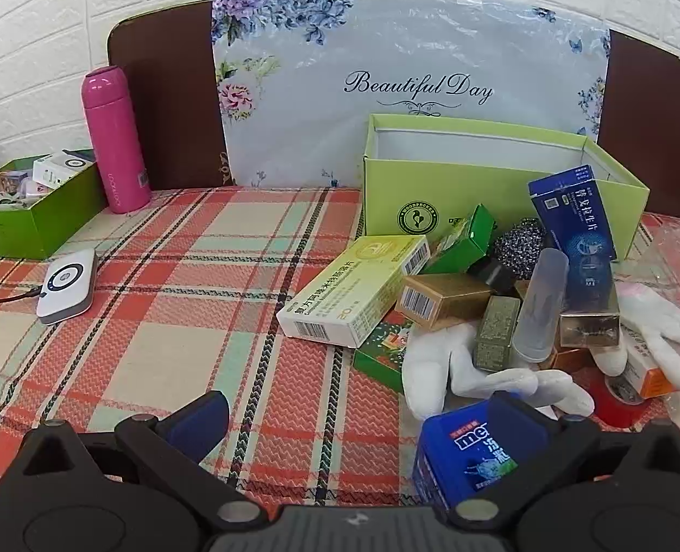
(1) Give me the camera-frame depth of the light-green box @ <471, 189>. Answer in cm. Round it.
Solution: Approximately 32 centimetres
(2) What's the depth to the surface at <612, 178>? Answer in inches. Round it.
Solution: Approximately 14 inches
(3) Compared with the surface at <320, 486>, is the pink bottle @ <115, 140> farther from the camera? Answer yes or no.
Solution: Yes
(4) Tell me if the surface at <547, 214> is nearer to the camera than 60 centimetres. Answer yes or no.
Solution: Yes
